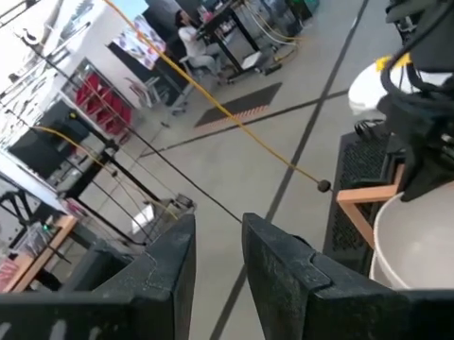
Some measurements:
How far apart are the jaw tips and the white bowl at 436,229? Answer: roughly 41.1cm
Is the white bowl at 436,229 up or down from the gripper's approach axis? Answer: down
